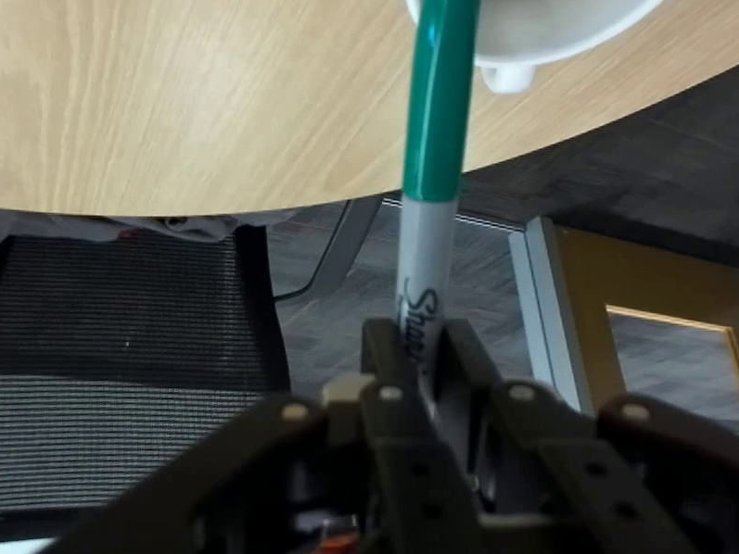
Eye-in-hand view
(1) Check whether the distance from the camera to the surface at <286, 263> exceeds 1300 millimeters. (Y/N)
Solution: Y.
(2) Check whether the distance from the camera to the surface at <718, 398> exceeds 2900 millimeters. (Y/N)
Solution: Y.
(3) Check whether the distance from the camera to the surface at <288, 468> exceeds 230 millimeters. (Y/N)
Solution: N.
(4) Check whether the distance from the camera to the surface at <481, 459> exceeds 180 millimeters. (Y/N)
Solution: N.
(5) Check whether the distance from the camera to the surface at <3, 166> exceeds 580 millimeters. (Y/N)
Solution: N.
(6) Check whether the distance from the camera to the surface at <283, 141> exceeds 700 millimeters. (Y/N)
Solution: N.
